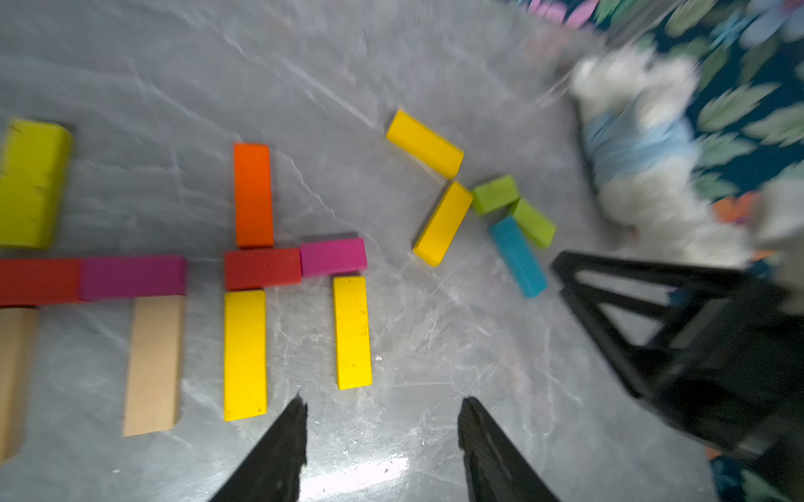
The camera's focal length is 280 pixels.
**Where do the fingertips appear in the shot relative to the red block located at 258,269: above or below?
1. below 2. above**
1

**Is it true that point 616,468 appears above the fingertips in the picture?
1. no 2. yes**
1

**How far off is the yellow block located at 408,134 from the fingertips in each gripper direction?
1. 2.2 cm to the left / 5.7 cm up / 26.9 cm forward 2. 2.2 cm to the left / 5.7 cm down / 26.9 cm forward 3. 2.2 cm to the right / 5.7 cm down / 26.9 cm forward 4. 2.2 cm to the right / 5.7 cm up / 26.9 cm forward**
4

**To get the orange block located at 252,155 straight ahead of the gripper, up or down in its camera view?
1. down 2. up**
2

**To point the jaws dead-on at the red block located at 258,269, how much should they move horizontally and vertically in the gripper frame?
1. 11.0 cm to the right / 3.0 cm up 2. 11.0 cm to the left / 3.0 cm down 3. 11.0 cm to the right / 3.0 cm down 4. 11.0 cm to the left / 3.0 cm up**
2

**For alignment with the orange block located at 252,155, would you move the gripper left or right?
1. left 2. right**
1

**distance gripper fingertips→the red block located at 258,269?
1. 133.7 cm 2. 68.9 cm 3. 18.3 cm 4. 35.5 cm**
3

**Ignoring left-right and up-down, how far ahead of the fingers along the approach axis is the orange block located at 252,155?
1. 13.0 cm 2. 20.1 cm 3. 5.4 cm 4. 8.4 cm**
2

